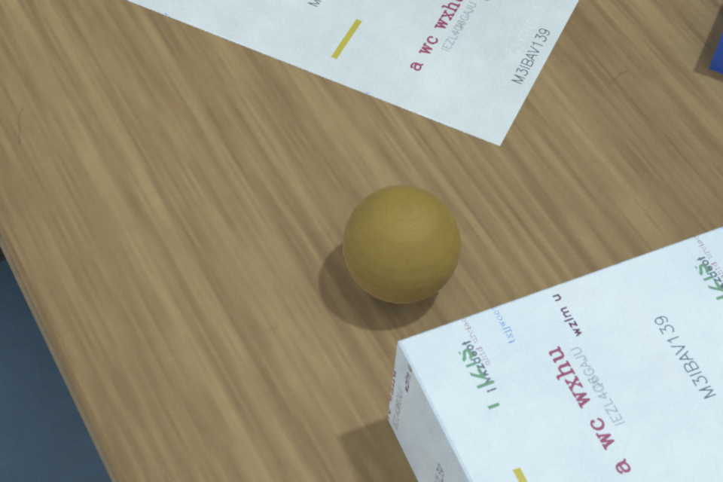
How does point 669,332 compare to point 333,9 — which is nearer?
point 669,332

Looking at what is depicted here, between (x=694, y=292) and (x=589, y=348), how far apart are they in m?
0.04

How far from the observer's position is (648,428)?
40.3cm

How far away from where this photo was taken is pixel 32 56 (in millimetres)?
550

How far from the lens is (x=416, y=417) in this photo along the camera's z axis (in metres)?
0.42

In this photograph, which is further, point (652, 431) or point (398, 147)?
point (398, 147)

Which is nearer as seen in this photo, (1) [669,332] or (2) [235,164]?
(1) [669,332]

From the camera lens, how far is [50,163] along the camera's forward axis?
0.52 meters

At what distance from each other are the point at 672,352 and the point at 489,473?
0.07m

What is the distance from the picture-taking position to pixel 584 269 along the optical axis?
50.2 cm

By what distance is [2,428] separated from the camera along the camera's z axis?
3.810ft

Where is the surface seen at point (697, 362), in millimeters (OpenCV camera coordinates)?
(106, 38, 417)

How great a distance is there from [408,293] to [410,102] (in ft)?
0.36

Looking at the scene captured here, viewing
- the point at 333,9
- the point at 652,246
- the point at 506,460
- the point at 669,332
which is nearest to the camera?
the point at 506,460

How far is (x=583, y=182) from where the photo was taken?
1.725 ft

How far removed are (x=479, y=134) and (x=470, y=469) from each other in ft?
0.60

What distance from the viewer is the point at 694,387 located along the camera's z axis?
1.353 feet

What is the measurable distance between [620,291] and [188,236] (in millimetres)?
167

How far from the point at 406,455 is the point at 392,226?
0.08 metres

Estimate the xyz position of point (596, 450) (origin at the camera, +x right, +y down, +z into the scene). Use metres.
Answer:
(0.071, 0.063, 0.398)

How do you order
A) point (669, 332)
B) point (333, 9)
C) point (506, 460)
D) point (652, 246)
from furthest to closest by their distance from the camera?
point (333, 9), point (652, 246), point (669, 332), point (506, 460)

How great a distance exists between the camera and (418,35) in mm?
567

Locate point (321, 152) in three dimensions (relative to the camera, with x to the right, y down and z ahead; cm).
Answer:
(-1.6, -3.5, 52.8)
